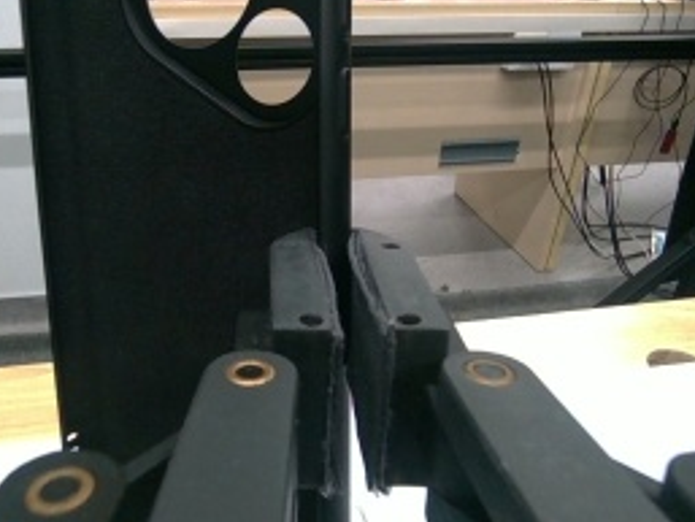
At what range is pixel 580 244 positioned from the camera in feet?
5.91

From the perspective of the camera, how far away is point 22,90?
3.697ft

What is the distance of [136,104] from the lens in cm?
10.9

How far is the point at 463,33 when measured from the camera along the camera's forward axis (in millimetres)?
1342

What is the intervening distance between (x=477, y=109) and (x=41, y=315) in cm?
119.0

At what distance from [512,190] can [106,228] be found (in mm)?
1868

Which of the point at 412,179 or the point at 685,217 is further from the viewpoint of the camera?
the point at 412,179

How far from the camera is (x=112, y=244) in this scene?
0.12 m

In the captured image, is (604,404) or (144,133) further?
(604,404)

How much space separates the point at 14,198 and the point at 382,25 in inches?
35.16

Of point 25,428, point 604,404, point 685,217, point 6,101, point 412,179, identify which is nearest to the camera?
point 25,428

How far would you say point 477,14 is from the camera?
133.3cm

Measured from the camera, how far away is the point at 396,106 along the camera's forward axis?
1421 millimetres

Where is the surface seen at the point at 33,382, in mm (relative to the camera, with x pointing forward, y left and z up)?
(400, 226, -88)

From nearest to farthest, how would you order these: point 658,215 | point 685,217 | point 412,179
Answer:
point 685,217 → point 658,215 → point 412,179

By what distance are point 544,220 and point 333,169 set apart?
1.76 metres

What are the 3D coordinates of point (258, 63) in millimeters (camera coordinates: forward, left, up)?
(949, 149, 326)

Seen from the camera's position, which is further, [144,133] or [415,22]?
[415,22]

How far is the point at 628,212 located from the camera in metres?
1.83

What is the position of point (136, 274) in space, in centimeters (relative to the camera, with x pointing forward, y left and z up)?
(12.1, 4.5, -0.3)

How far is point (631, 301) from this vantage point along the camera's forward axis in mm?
1553

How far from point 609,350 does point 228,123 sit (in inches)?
17.98
